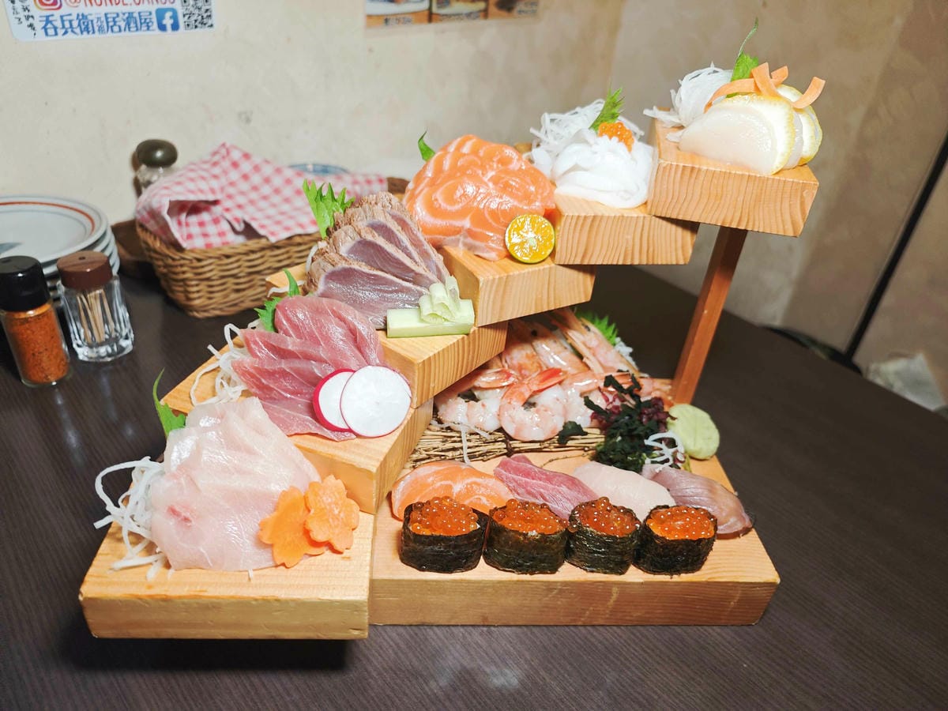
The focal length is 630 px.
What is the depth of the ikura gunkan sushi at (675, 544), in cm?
37.1
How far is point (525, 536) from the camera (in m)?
0.348
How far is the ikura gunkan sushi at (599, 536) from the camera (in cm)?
36.7
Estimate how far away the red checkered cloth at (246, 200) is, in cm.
71.5
